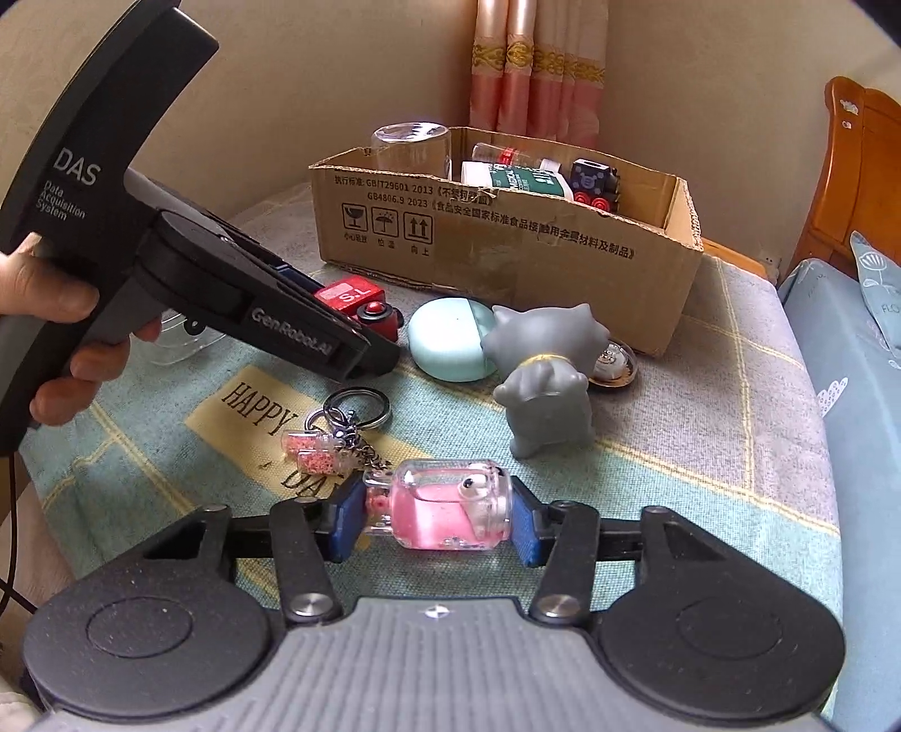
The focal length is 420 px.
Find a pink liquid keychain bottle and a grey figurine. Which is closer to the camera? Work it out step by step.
Pink liquid keychain bottle: at (429, 504), depth ≈ 12.3 cm
Grey figurine: at (545, 352), depth ≈ 17.2 cm
Compare the depths: 12.3 < 17.2
Answer: pink liquid keychain bottle
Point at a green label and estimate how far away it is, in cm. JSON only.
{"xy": [505, 176], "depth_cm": 28.2}
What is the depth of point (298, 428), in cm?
18.8
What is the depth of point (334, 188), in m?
0.249
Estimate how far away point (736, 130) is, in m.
0.841
